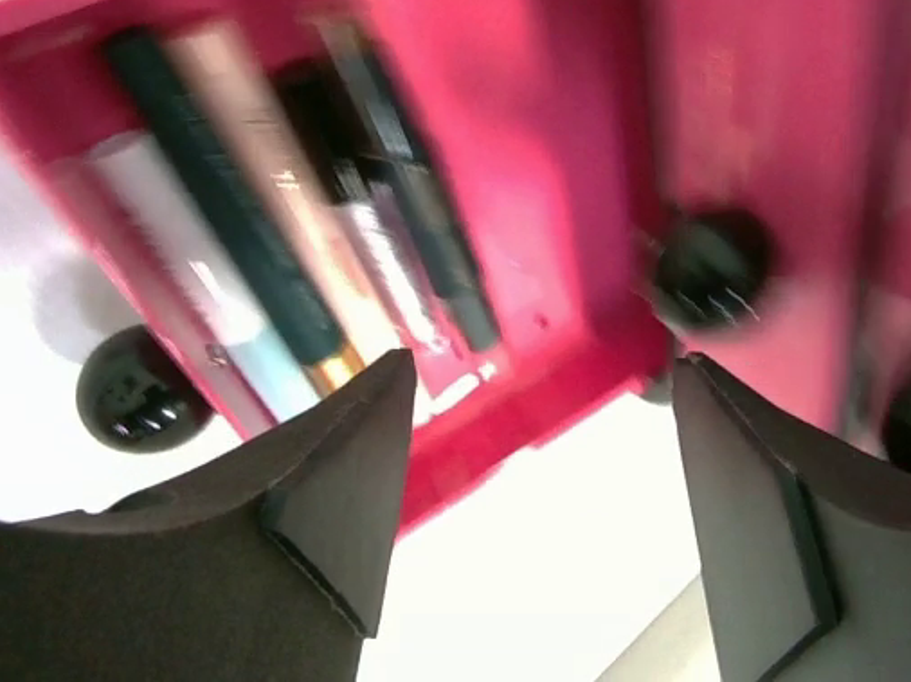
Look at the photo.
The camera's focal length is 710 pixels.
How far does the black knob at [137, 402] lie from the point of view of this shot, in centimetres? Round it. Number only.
15
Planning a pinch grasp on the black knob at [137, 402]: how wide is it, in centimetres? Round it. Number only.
2
